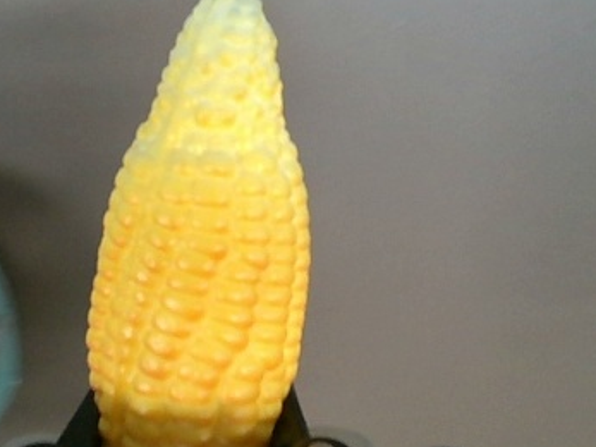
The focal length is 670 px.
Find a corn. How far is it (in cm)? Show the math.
Pixel: (198, 300)
Endpoints: (99, 262), (305, 288)
Span in the image = √((305 − 99)² + (288 − 262)²) = 208 px
True span ≈ 3.7 cm
Depth = focal length × true span ÷ span in the image = 670 × 3.7 ÷ 208 = 11.9 cm
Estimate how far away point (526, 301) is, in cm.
44.1
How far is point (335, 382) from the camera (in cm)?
46.3
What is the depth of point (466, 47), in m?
0.40
